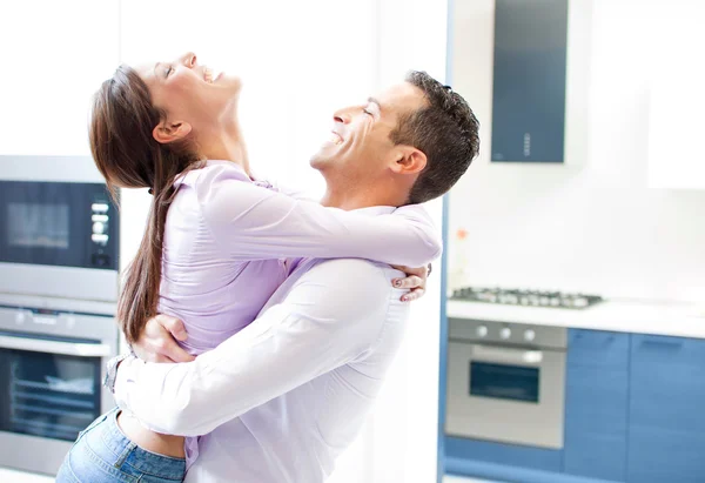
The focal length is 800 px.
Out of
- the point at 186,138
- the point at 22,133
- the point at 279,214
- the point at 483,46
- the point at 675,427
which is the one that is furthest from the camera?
the point at 483,46

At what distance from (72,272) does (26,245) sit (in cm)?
26

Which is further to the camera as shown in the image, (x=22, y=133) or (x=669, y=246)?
(x=669, y=246)

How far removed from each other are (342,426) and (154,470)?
0.35 m

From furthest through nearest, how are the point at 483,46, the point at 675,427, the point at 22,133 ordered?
the point at 483,46
the point at 675,427
the point at 22,133

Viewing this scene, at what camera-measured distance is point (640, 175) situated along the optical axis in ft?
14.6

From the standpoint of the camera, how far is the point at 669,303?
172 inches

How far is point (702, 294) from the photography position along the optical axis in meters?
4.30

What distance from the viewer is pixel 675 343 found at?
3.72 meters

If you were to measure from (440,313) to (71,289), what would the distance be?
4.46ft

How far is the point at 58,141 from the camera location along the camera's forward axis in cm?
299

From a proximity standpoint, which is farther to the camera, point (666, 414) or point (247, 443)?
point (666, 414)

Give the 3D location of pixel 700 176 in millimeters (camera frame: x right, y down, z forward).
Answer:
(1690, -313, 3896)

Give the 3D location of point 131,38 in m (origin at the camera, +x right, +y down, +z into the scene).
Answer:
(-0.79, -0.72, 2.85)

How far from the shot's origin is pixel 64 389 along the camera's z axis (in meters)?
3.03

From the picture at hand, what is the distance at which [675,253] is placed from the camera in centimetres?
436

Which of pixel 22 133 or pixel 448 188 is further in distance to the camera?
pixel 22 133

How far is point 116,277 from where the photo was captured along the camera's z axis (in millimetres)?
2887

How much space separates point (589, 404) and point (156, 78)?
3006 millimetres

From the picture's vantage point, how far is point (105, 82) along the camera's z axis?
63.7 inches

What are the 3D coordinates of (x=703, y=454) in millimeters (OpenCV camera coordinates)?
(1642, 995, 3760)

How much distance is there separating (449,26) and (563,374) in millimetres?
1985

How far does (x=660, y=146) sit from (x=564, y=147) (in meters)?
0.48
